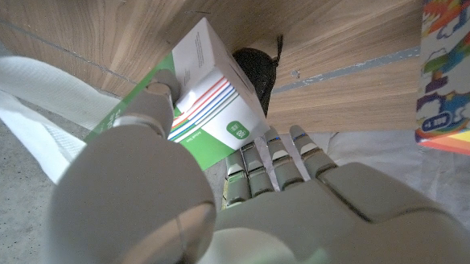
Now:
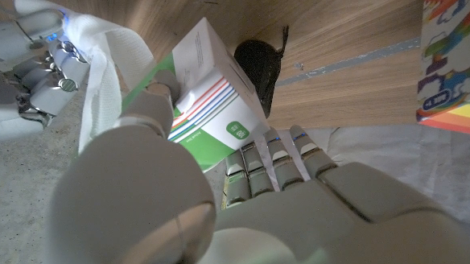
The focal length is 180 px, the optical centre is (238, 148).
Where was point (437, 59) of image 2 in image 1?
[437, 78]
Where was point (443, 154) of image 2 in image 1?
[445, 162]
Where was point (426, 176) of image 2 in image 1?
[427, 184]
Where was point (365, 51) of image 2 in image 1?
[363, 60]
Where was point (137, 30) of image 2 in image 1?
[129, 39]
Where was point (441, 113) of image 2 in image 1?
[441, 136]
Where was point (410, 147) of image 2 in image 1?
[411, 154]
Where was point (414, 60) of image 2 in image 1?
[414, 69]
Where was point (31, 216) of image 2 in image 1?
[29, 224]
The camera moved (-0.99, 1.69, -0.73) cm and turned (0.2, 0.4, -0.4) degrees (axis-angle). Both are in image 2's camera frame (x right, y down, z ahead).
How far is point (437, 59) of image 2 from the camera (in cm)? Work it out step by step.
Match in image 1: (437, 78)
Lens distortion: small, but non-square pixels can throw off triangulation
Estimated depth ≈ 13.4 cm
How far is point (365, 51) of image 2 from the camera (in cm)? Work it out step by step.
Match in image 1: (363, 60)
Lens distortion: small, but non-square pixels can throw off triangulation
Estimated depth ≈ 25.2 cm
